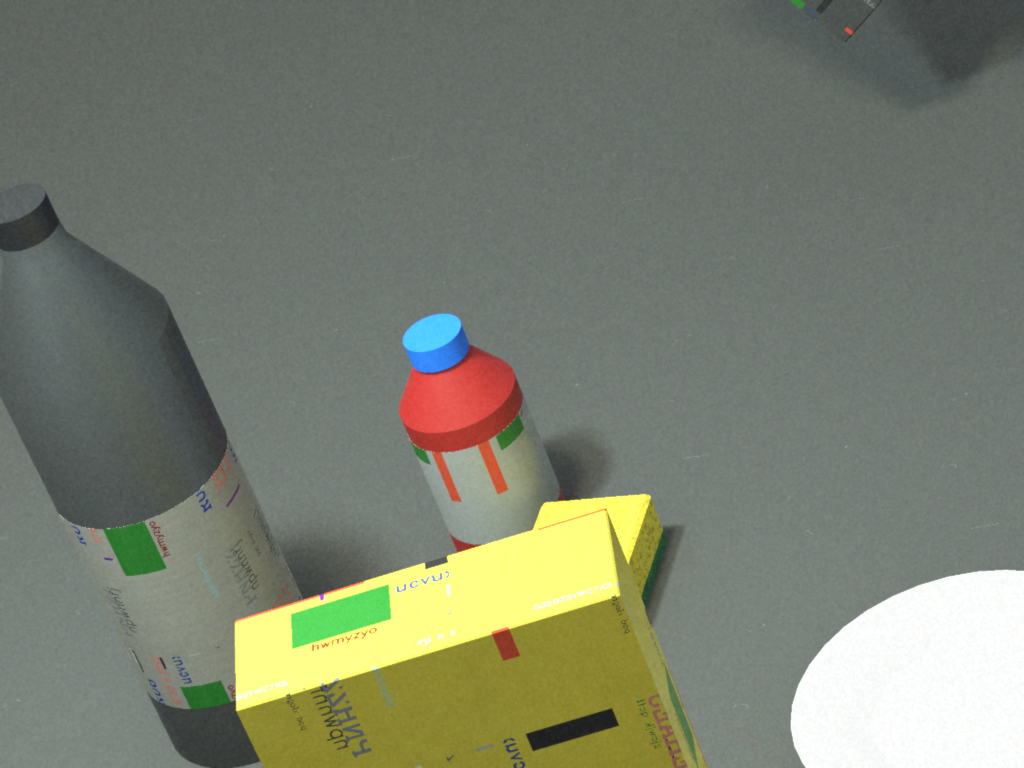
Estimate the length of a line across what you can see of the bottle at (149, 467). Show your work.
Physical size ≈ 8.6 cm
Opposite edges: (58, 512), (225, 430)
Size in the image = √((225 − 58)² + (512 − 430)²) = 186 px
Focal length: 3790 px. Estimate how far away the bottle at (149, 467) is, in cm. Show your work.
Distance = focal length × physical size ÷ size in the image = 3790 × 8.6 ÷ 186 = 175.2 cm
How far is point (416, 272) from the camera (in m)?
2.144
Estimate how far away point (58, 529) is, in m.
2.053
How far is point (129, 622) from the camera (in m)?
1.798
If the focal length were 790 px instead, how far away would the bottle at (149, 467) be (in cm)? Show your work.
Distance = focal length × physical size ÷ size in the image = 790 × 8.6 ÷ 186 = 36.5 cm
